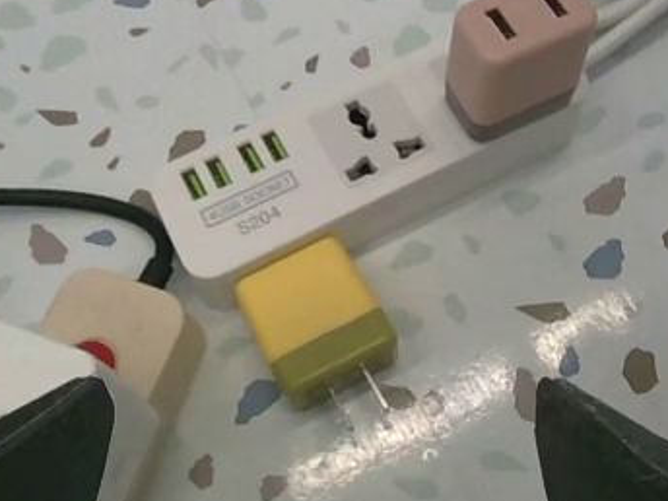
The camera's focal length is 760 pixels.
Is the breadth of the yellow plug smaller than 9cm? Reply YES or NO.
YES
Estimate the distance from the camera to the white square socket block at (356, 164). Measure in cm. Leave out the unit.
26.2
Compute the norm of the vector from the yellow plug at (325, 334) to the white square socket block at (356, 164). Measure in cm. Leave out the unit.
6.2
